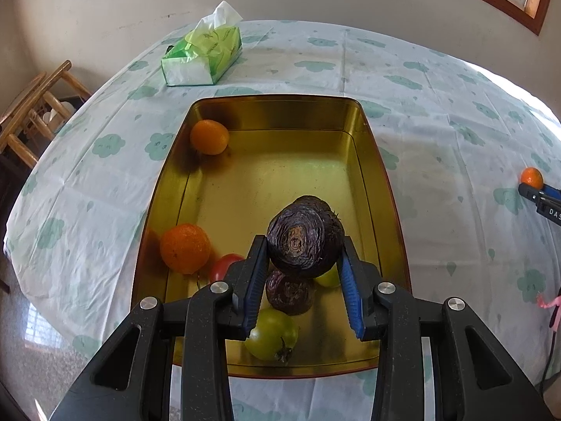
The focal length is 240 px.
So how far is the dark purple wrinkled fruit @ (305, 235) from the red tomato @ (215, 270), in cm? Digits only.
8.0
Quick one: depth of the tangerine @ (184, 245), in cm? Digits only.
14.5
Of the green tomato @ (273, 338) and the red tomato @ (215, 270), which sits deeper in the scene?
red tomato
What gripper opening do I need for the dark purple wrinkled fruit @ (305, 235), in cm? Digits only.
3.7
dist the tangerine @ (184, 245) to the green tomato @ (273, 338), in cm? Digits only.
8.4
